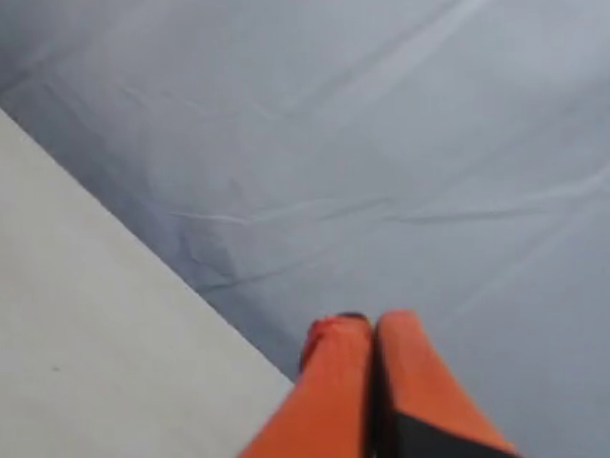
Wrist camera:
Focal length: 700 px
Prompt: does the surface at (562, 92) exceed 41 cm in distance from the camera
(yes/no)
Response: yes

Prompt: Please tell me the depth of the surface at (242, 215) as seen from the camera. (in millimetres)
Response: 769 mm

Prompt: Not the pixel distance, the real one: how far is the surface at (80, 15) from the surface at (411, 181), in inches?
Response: 14.6 in

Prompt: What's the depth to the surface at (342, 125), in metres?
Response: 0.730 m

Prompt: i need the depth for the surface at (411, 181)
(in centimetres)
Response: 75.4 cm

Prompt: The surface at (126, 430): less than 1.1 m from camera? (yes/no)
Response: yes

